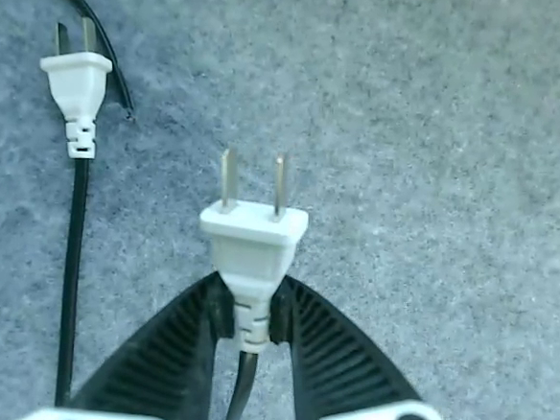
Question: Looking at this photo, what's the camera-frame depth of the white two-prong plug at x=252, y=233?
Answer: About 105 mm

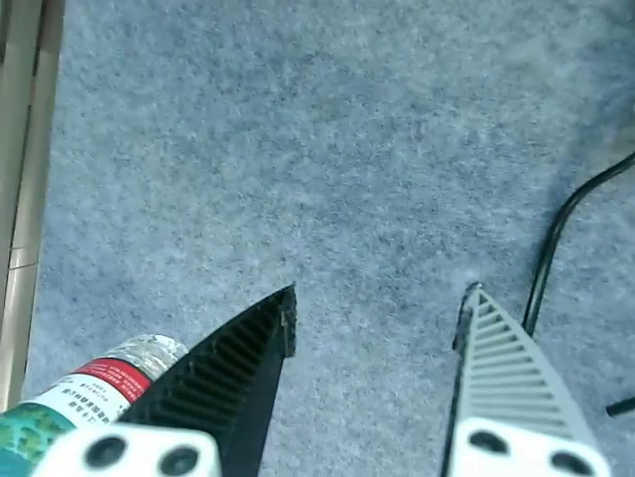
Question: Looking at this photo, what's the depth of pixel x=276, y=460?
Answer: About 274 mm

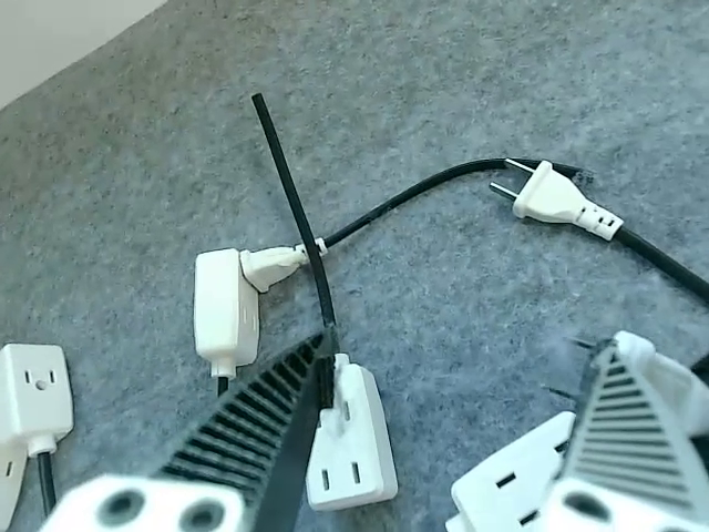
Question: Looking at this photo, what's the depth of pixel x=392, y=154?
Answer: About 286 mm

